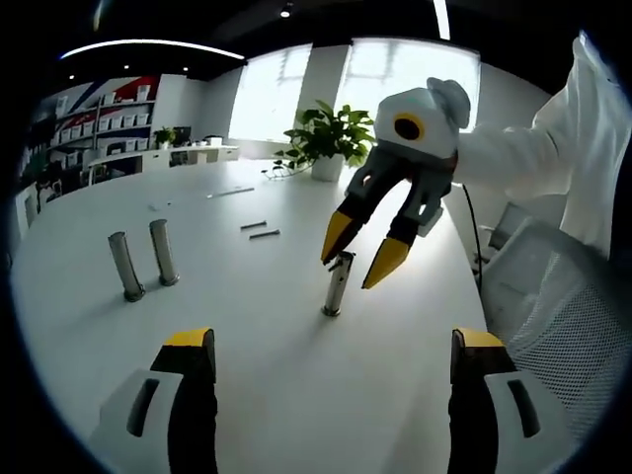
How much distance lies between the spot at (x=434, y=338) and the pin located at (x=338, y=283), point to point (centimeters)? A rough figure will do. Leave out the unit. 12
please estimate depth for the spot at (x=427, y=246)
[centimeters] A rough figure will do. Leave out the unit. 41
Would the spot at (x=244, y=285) be more than 39cm from the camera in this shot? Return a boolean. false
Of the two, the pin located at (x=338, y=283) and the spot at (x=267, y=175), which one is farther back? spot at (x=267, y=175)
Guess how far the spot at (x=245, y=412) is from the lens. [centimeters] A rough figure will do. Leave out the unit. 9
